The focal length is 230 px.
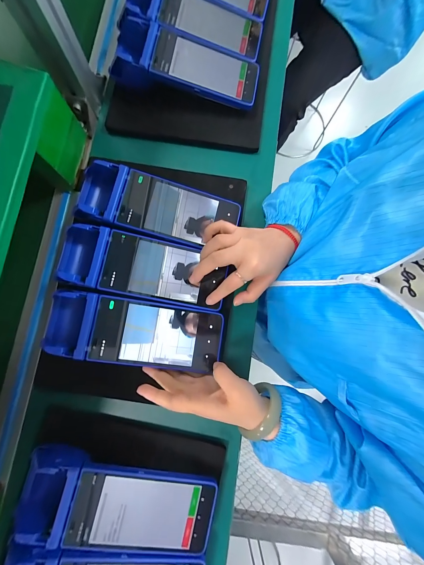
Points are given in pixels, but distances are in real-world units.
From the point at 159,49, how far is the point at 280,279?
408mm

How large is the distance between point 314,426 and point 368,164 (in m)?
0.305

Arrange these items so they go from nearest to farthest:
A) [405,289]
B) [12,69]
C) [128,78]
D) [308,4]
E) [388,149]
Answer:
[405,289] → [388,149] → [12,69] → [128,78] → [308,4]

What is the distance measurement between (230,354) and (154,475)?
0.169 metres

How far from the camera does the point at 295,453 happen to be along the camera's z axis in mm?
266

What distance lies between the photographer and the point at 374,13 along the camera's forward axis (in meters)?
0.565

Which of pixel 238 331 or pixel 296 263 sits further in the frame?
pixel 238 331

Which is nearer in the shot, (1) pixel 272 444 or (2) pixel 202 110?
(1) pixel 272 444

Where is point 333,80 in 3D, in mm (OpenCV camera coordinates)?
(364, -605, 693)

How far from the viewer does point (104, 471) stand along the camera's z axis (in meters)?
0.265

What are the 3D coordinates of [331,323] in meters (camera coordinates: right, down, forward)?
(0.122, 0.041, 0.236)

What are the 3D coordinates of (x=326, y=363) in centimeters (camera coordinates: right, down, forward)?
(12.5, 8.9, 25.4)

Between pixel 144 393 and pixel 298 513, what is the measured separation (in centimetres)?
40.4

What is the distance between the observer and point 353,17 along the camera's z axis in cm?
58.0

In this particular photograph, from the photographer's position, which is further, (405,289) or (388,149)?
(388,149)

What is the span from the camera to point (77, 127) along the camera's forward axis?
34.1cm

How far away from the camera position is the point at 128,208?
308mm

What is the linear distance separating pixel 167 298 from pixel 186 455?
0.209 metres

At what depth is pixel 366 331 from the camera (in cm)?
21.4

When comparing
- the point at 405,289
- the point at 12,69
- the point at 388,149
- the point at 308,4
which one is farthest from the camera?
the point at 308,4

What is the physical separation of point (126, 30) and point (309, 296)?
0.490 m

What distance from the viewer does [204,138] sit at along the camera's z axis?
0.370 metres

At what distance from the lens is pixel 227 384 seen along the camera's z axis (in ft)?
0.839
